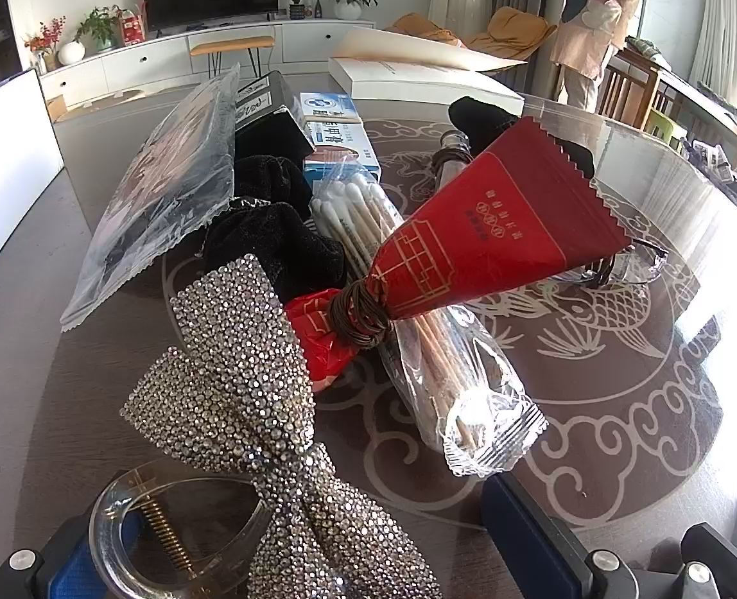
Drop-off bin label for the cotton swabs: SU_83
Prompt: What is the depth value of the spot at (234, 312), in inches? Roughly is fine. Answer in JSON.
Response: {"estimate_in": 3}

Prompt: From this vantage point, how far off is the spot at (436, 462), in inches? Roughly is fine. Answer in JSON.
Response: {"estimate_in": 5}

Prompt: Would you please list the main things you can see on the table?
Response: There is a sparkly bow, a red packet, a pack of cotton swabs, a clear ring-shaped item, some small boxes, a clear plastic packet and some black items.

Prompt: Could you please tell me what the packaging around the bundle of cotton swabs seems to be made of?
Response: Clear plastic

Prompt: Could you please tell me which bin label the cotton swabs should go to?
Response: SU_83

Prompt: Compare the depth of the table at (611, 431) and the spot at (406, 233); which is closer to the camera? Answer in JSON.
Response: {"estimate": "spot at (406, 233)"}

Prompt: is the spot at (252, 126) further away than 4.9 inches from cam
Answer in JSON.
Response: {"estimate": true}

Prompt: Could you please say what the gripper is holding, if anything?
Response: Nothing that can be clearly seen

